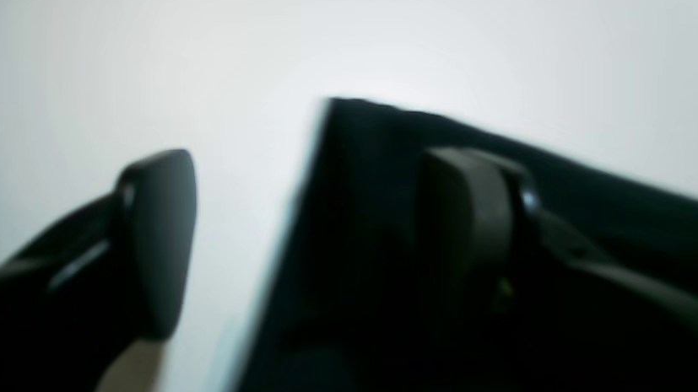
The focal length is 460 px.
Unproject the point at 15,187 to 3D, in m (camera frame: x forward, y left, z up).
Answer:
(0.148, 0.115, 0.003)

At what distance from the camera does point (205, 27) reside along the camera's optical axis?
18.3cm

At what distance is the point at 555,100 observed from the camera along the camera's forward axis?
0.187 m

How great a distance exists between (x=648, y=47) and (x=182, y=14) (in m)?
0.194

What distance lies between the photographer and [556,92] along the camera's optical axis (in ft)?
0.619

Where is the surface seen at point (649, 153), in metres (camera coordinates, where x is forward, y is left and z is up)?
(0.182, -0.112, 0.016)

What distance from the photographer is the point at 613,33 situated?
0.205 meters

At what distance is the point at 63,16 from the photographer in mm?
176

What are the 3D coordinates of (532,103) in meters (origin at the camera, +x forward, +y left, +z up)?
(0.185, -0.070, 0.036)

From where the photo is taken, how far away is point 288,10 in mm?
190

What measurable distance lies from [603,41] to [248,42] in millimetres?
147

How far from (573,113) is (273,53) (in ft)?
0.390

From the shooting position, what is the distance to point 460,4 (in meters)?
0.202

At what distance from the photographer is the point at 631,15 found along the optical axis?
210mm

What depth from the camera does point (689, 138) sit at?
0.614 feet
